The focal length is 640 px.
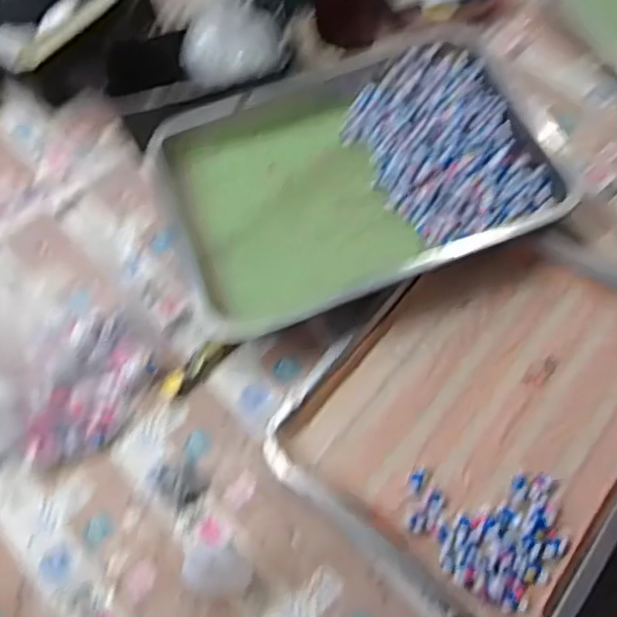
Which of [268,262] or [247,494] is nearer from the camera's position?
[247,494]

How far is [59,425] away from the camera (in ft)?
1.737

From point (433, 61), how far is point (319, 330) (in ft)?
0.979

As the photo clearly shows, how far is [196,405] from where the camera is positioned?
542mm

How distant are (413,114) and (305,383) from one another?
28.6 cm

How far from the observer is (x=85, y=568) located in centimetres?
48.7

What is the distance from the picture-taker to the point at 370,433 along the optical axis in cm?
51.6

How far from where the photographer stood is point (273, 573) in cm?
46.9

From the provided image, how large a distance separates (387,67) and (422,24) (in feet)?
0.251

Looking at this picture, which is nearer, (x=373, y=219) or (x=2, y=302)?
(x=2, y=302)

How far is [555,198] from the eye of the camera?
0.553 m

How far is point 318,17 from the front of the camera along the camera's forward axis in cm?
70.6

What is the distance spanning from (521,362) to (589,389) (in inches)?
2.32

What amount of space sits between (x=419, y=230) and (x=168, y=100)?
0.891 ft

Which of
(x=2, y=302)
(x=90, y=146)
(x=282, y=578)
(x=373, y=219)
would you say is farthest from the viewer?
(x=90, y=146)

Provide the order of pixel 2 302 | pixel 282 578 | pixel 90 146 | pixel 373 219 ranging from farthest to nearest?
pixel 90 146 → pixel 373 219 → pixel 2 302 → pixel 282 578

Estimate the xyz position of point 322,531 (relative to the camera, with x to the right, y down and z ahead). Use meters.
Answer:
(0.012, 0.168, 0.477)

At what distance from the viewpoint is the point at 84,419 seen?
0.534m

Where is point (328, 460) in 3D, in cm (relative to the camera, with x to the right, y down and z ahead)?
(1.7, 12.1, 50.4)

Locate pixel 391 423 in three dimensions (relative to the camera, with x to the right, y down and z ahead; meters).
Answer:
(0.069, 0.095, 0.520)

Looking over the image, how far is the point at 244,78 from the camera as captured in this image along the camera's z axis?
63.1 centimetres

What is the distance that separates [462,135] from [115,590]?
0.484 meters

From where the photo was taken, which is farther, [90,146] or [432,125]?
[90,146]
